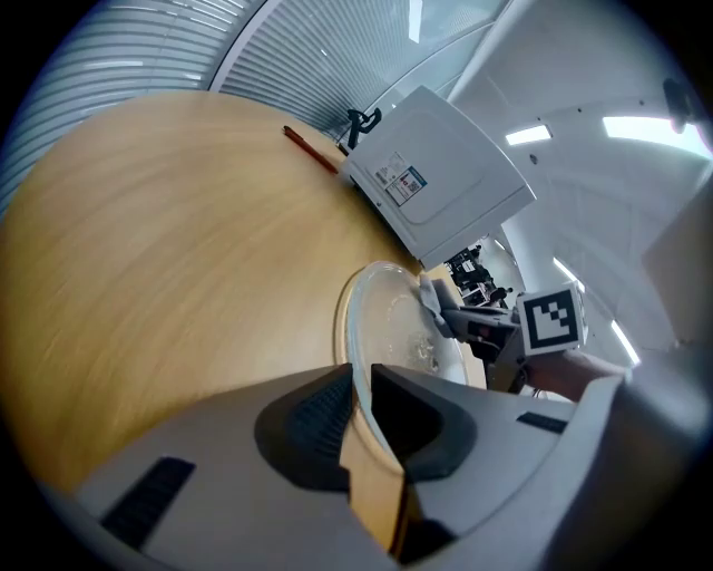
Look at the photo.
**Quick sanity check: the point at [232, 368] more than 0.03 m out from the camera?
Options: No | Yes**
Yes

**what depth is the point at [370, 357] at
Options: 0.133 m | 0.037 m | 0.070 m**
0.133 m

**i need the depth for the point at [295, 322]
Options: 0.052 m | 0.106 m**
0.106 m

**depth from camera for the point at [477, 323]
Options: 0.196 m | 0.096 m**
0.196 m

